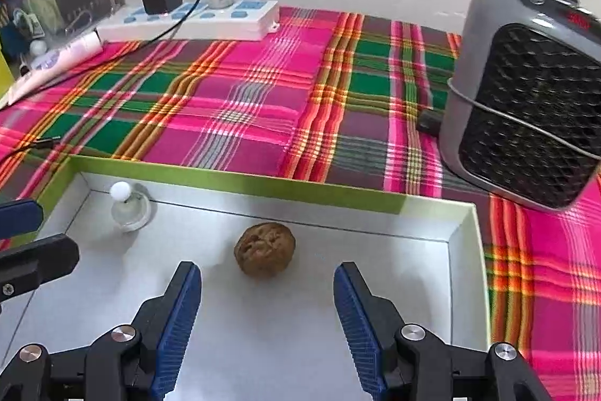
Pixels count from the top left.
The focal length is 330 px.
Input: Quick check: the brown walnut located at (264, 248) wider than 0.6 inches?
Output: yes
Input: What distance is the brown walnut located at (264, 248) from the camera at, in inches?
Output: approx. 5.8 inches
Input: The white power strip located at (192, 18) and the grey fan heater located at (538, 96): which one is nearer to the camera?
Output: the grey fan heater
